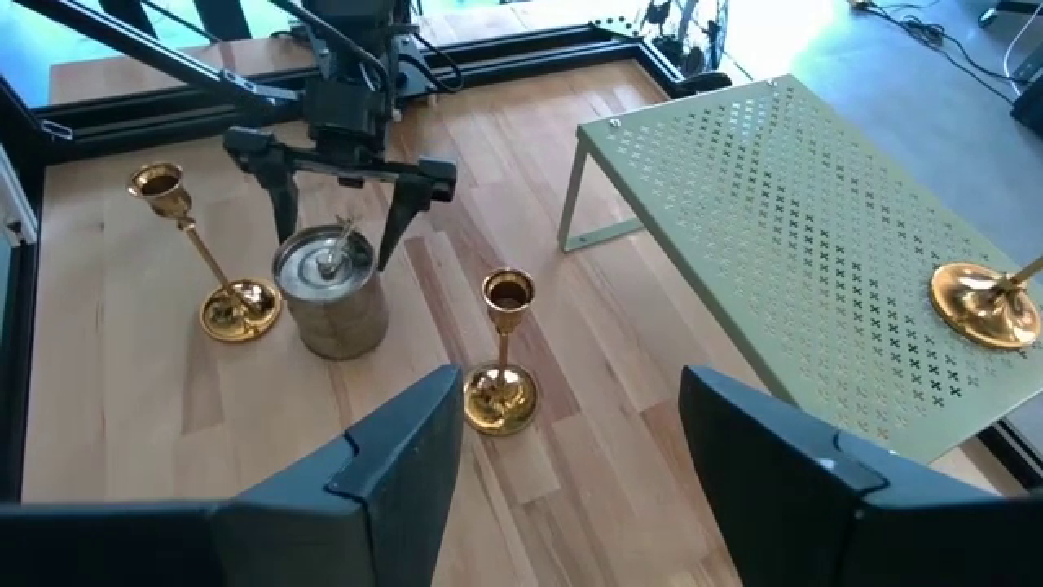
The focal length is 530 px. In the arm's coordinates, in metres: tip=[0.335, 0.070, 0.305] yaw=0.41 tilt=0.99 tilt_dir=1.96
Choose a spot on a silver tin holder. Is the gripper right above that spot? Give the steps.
Silver tin holder: pixel (331, 292)
Where the gripper would land: (535, 586)
Offset right in the picture ≈ -0.154 m
Offset up in the picture ≈ 0.178 m
Picture right, in the arm's axes = (cos(yaw), sin(yaw)) = (cos(0.41), sin(0.41)) = (0.917, 0.399)
Picture up, in the arm's axes = (-sin(yaw), cos(yaw)) = (-0.399, 0.917)
Move = offset right · picture right + offset up · picture up = -0.154 · (0.917, 0.399) + 0.178 · (-0.399, 0.917) = (-0.212, 0.102) m
Goal = tip + move = (0.335, 0.070) + (-0.212, 0.102) = (0.123, 0.172) m
Distance to move = √((-0.212)² + 0.102²) = 0.235 m
Lined up (within 0.02 m)? 0.235 ≥ 0.02, so no
